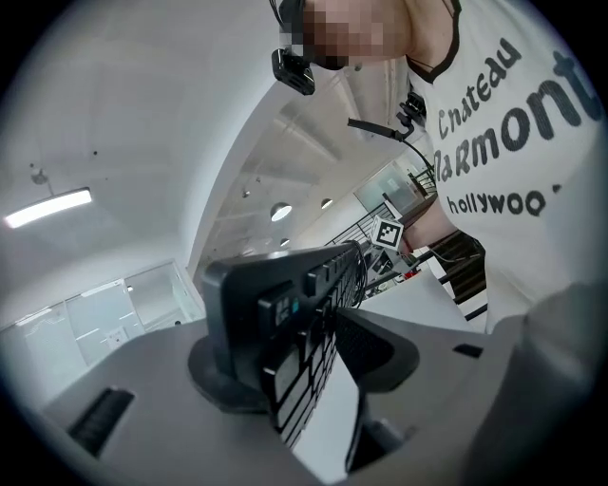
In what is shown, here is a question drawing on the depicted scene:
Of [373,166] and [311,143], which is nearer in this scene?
[311,143]

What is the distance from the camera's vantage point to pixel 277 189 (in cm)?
466.3

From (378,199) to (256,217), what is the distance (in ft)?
18.53

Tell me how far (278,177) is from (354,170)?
376.7 cm

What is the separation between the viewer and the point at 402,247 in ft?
1.05

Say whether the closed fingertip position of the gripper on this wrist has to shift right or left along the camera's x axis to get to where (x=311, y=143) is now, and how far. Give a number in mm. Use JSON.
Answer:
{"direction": "right", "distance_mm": 246}

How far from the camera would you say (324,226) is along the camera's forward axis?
24.005 ft

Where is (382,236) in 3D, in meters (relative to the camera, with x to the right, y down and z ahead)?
(0.198, -0.007, 0.330)

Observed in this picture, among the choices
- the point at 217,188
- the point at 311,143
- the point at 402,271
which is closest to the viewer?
the point at 402,271

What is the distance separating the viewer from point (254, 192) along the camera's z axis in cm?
393.4

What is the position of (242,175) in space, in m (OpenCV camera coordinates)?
(-1.428, -1.555, 3.143)

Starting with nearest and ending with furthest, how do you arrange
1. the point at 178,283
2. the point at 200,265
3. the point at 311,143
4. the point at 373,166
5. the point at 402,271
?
1. the point at 402,271
2. the point at 178,283
3. the point at 311,143
4. the point at 200,265
5. the point at 373,166

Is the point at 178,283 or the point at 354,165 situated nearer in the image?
the point at 178,283

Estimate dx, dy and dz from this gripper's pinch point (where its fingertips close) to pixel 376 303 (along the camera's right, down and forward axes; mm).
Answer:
(353, 256, 513)

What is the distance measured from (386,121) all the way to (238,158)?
22.172 feet

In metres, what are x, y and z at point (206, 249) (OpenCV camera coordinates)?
(-3.320, 0.326, 4.466)

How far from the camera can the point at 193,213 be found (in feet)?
5.15

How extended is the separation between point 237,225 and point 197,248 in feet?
9.74

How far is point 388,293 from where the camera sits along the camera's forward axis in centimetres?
61.5

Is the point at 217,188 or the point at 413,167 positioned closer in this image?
the point at 217,188

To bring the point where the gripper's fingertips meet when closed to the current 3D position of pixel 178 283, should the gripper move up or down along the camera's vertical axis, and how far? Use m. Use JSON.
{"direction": "down", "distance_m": 0.719}

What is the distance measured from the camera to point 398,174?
5806mm

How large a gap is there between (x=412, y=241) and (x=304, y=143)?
4157 millimetres

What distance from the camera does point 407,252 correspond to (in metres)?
0.33

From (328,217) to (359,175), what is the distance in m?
2.59

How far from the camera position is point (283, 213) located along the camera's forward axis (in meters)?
3.09

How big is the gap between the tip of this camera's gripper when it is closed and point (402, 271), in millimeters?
349
